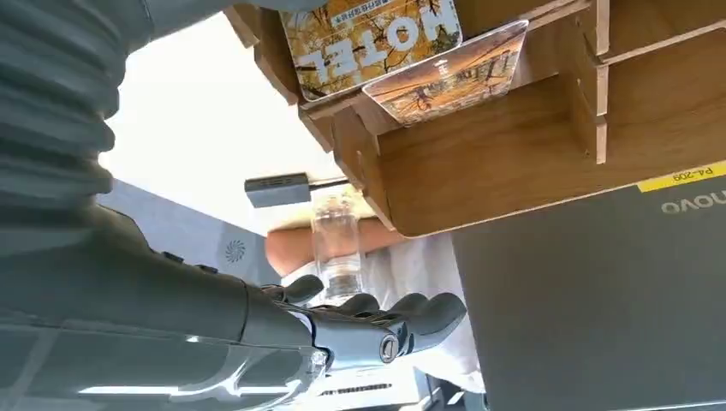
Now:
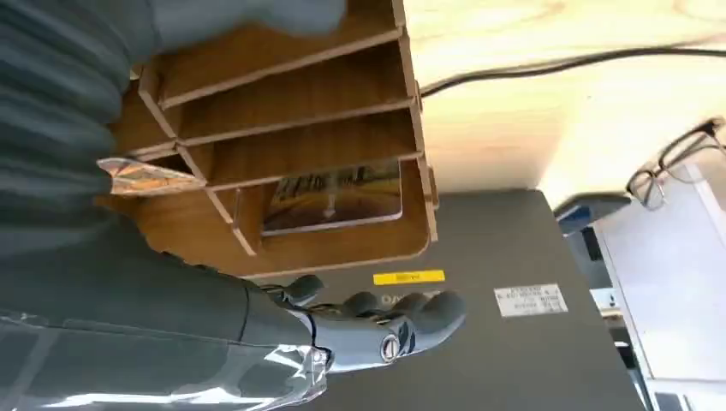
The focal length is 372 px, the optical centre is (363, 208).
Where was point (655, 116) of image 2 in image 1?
out of view
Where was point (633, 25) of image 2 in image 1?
out of view
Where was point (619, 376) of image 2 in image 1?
out of view
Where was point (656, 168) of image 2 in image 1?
out of view
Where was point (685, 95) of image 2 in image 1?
out of view
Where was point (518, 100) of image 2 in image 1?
out of view
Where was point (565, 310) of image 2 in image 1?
out of view
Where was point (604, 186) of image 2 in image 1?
out of view
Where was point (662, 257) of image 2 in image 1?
out of view
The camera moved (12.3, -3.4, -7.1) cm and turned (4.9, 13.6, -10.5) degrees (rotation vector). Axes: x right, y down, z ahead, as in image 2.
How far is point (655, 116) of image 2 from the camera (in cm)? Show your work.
In image 1: out of view, so can't triangulate
Depth: about 33.6 cm
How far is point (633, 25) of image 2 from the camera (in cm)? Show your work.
In image 1: out of view, so can't triangulate
Depth: about 23.7 cm
